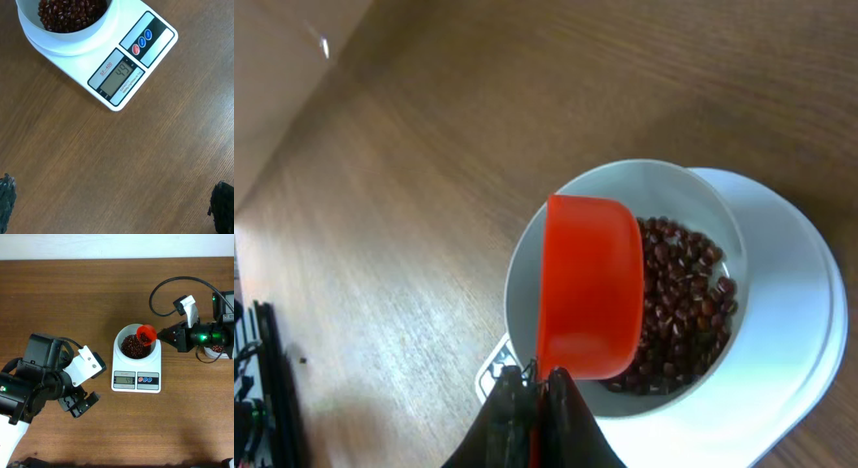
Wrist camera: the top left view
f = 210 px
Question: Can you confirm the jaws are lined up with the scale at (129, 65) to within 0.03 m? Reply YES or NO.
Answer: YES

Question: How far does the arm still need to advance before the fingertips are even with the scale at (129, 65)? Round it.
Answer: 0.24 m

